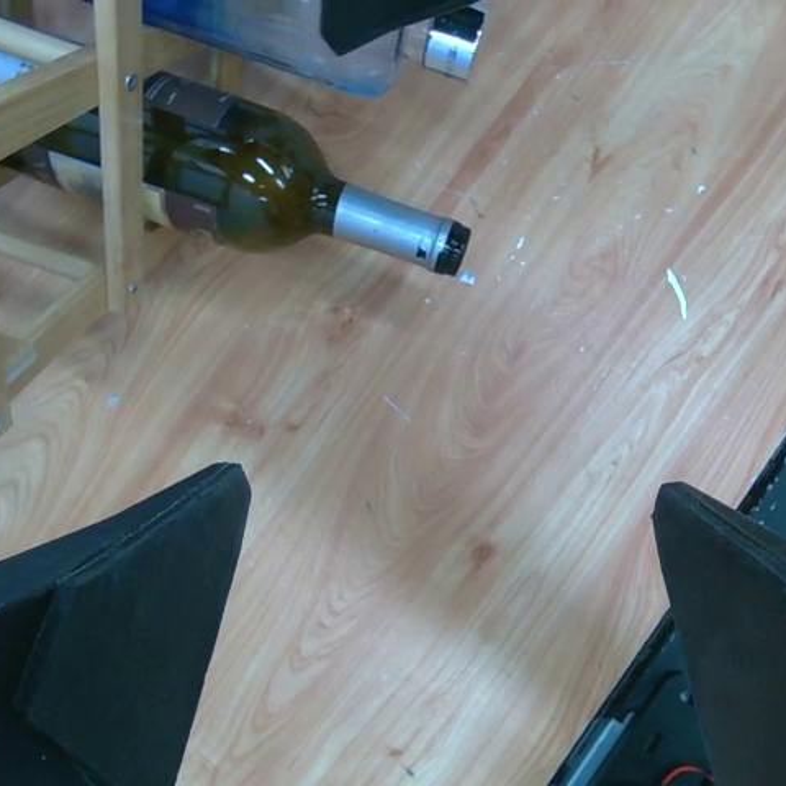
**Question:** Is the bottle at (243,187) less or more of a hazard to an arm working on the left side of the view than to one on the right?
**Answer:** more

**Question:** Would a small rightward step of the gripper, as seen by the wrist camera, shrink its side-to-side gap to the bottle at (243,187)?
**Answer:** no

